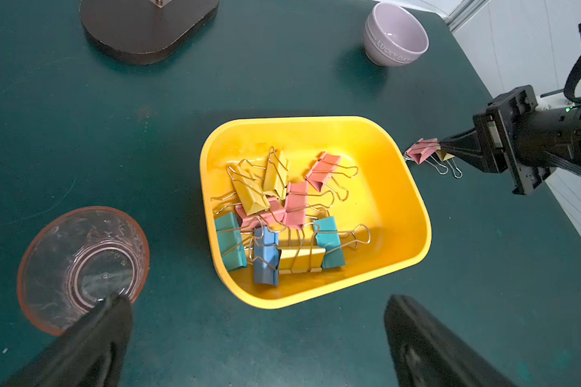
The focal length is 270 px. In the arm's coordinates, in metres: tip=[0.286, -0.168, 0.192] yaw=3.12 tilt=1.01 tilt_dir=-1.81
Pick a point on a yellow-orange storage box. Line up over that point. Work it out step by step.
Yellow-orange storage box: at (391, 215)
Where the gripper would land: (194, 315)
Error right in the picture ≈ 0.225 m
Error up in the picture ≈ 0.101 m
Picture right, in the arm's axes = (cos(yaw), sin(yaw)) = (cos(3.12), sin(3.12)) = (-1.000, 0.022)
Picture up, in the arm's axes = (-sin(yaw), cos(yaw)) = (-0.022, -1.000)
Move = error right × picture right + error up × picture up = 0.225 × (-1.000, 0.022) + 0.101 × (-0.022, -1.000) = (-0.227, -0.096) m
New position = tip + move = (0.286, -0.168) + (-0.227, -0.096) = (0.059, -0.264) m
Distance to move = √((-0.227)² + (-0.096)²) = 0.246 m
Lined up before moving (within 0.02 m)? 0.246 ≥ 0.02, so no
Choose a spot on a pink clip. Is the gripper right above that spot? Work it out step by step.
Pink clip: at (421, 151)
Where the gripper would land: (194, 315)
Error right in the picture ≈ 0.314 m
Error up in the picture ≈ 0.204 m
Picture right, in the arm's axes = (cos(yaw), sin(yaw)) = (cos(3.12), sin(3.12)) = (-1.000, 0.022)
Picture up, in the arm's axes = (-sin(yaw), cos(yaw)) = (-0.022, -1.000)
Move = error right × picture right + error up × picture up = 0.314 × (-1.000, 0.022) + 0.204 × (-0.022, -1.000) = (-0.318, -0.197) m
New position = tip + move = (0.286, -0.168) + (-0.318, -0.197) = (-0.032, -0.365) m
Distance to move = √((-0.318)² + (-0.197)²) = 0.374 m
Lined up (within 0.02 m)? 0.374 ≥ 0.02, so no
